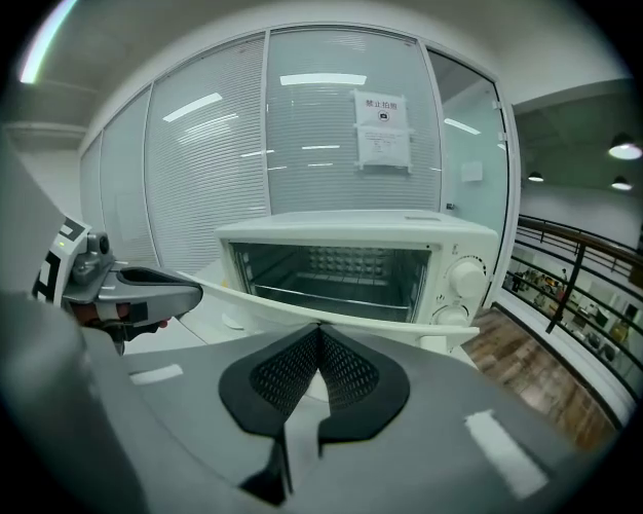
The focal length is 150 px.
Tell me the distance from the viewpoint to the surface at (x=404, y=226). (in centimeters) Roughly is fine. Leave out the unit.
15
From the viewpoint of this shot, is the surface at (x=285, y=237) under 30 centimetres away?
yes
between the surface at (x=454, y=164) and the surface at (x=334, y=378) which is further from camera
surface at (x=454, y=164)
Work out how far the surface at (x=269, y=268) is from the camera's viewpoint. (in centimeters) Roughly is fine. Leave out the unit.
36
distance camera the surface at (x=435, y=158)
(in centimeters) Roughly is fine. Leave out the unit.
71
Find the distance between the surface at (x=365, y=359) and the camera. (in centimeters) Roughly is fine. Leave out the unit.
7
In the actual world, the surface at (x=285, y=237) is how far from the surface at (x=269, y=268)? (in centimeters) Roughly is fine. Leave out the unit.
20
